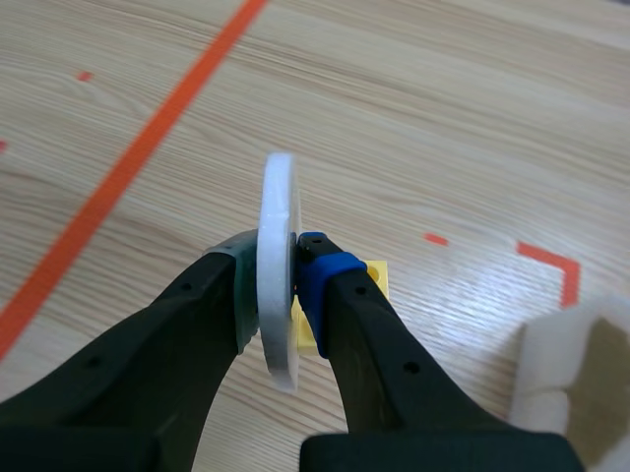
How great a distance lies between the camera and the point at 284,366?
0.105 metres

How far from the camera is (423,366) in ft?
0.213

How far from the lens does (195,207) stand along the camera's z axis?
26.4 centimetres

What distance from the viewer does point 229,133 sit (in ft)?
0.961

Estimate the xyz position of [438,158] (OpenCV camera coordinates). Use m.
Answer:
(0.089, -0.057, 0.292)

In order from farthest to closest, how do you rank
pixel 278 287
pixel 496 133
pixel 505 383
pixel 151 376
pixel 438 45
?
pixel 438 45
pixel 496 133
pixel 505 383
pixel 278 287
pixel 151 376

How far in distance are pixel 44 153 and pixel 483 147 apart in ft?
1.079

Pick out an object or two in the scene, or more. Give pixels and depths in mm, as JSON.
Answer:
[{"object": "white round disc", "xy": [279, 197], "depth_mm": 101}]

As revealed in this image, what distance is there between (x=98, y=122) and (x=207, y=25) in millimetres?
134

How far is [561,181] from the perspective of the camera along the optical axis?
28.8 cm

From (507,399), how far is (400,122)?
208 millimetres

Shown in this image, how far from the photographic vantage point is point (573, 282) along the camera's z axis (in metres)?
0.253

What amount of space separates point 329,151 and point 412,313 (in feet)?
0.433

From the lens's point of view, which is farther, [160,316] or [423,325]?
[423,325]

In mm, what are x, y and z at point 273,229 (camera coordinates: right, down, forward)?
(-12, -1, 97)

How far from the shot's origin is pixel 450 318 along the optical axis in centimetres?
23.9

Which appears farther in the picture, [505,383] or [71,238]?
[71,238]

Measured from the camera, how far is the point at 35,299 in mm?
231
